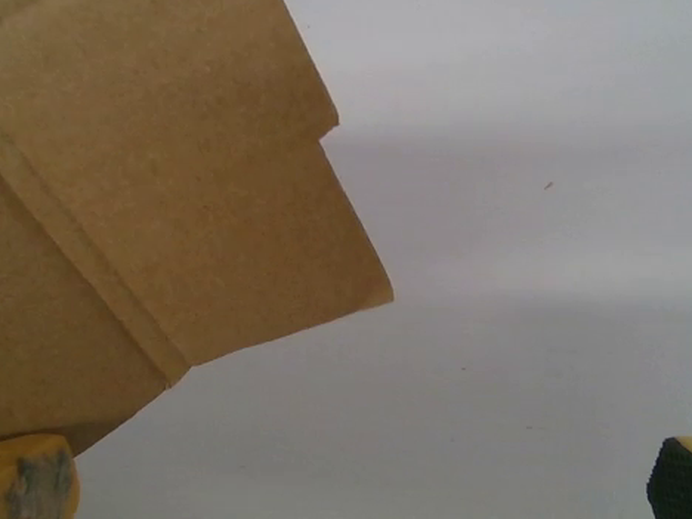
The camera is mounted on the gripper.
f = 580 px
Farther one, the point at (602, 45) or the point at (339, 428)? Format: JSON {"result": "point at (602, 45)"}
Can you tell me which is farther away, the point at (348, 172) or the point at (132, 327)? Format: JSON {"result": "point at (348, 172)"}
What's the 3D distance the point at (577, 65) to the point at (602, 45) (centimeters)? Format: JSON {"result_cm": 2}
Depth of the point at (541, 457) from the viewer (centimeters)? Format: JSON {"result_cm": 21}
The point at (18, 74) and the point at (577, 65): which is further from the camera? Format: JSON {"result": "point at (577, 65)"}
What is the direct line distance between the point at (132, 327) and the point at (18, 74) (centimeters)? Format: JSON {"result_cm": 4}
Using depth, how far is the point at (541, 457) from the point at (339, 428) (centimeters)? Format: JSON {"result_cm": 8}
